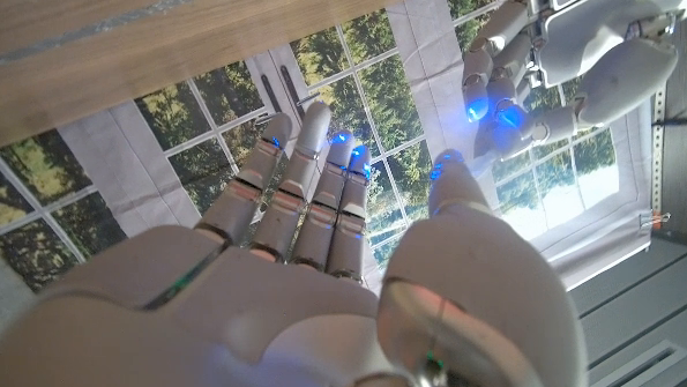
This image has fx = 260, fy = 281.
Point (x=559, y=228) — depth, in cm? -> 76.7 cm
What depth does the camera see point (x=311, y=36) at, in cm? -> 56.6 cm
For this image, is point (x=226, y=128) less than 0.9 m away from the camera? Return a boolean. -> true
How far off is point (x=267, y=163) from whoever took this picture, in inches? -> 5.1 in
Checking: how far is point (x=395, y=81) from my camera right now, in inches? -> 24.3 in
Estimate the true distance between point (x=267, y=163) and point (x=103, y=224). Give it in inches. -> 25.6 in
